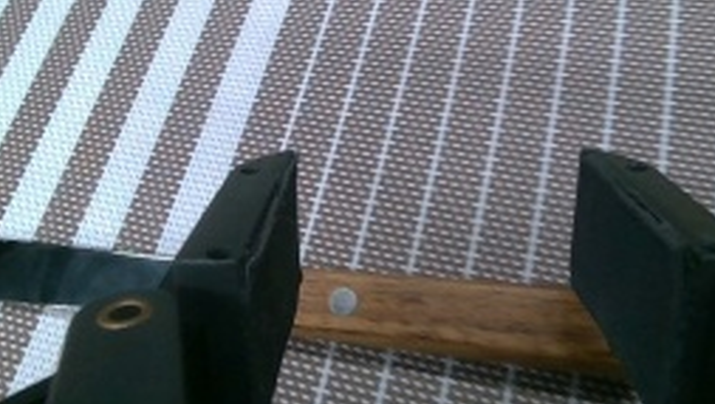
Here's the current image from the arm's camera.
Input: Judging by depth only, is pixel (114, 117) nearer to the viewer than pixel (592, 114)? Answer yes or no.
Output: no
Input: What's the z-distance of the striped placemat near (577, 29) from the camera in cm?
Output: 15.3
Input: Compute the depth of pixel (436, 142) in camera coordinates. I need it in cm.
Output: 14.9
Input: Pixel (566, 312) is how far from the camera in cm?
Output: 10.3
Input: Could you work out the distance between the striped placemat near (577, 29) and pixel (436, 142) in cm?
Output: 4.8
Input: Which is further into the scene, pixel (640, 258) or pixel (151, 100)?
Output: pixel (151, 100)
